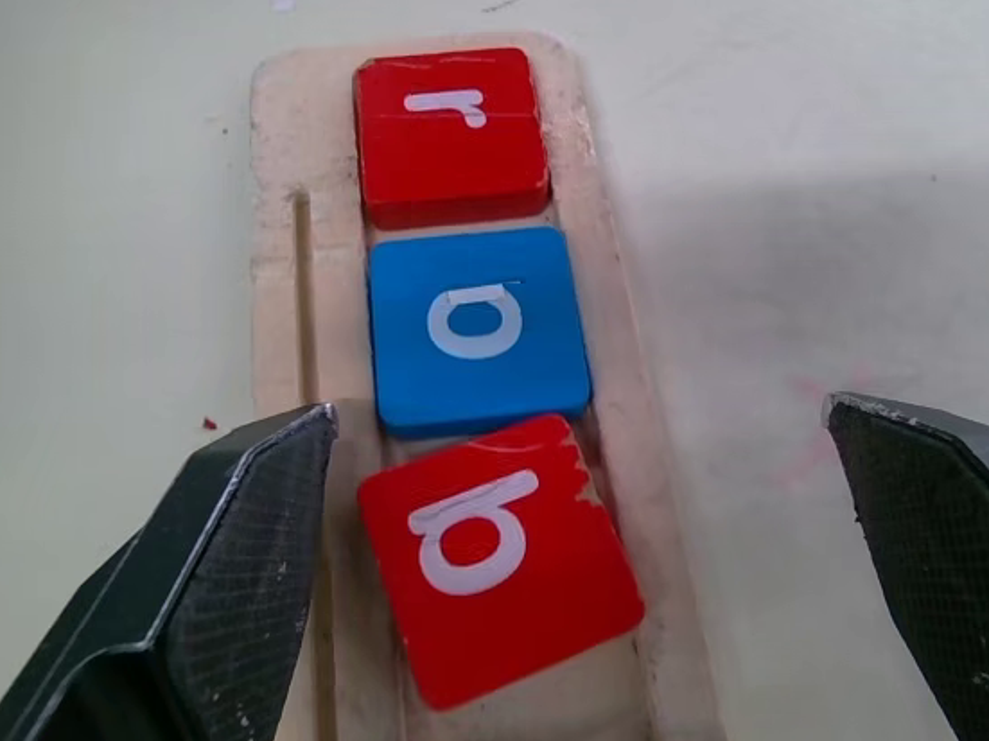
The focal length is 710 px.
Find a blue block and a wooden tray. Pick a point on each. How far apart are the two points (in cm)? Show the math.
Blue block: pixel (476, 325), depth ≈ 10.5 cm
Wooden tray: pixel (620, 723), depth ≈ 8.8 cm
Gap across the image ≈ 5.4 cm
Depth gap = 10.5 − 8.8 = 1.7 cm
Distance = √(gap across the image² + depth gap²) = √(5.4² + 1.7²) = 5.7 cm
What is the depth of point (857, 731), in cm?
8.6
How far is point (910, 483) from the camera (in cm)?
7.9
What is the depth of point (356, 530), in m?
0.098
